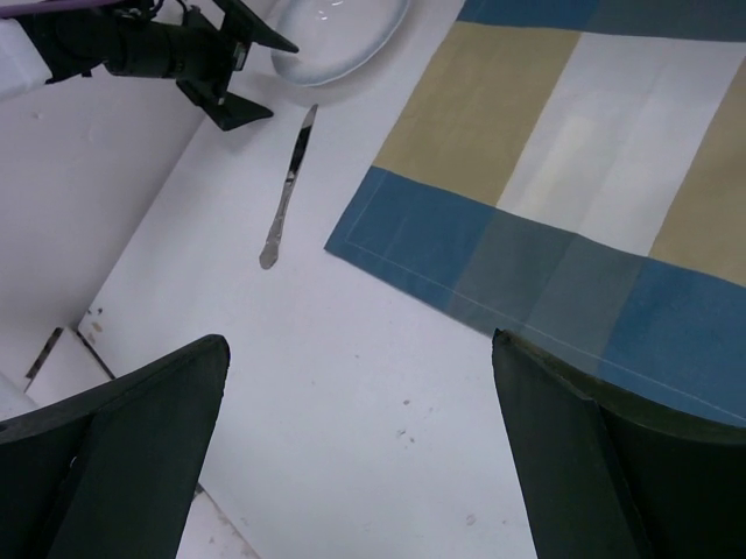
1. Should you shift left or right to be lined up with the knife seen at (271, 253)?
Left.
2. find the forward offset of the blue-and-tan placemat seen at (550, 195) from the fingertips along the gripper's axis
About 24.3 cm.
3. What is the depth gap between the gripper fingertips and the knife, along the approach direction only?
About 30.4 cm.
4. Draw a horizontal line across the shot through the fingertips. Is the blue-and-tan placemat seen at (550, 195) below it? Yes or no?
No.
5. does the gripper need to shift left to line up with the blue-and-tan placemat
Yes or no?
No.
